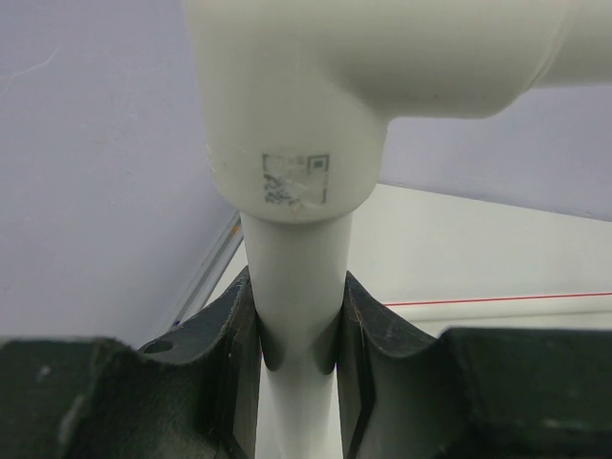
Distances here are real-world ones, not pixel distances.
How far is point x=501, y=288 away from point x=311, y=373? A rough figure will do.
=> 443 mm
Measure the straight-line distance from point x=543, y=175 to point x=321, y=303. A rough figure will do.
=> 578 mm
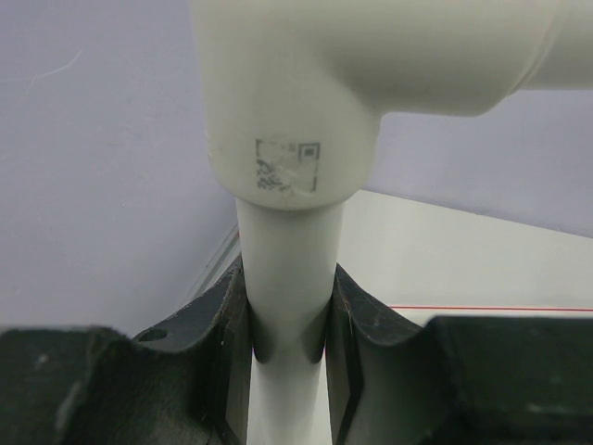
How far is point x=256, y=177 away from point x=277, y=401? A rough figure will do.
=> 103 mm
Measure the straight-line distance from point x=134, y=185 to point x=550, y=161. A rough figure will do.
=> 540 mm
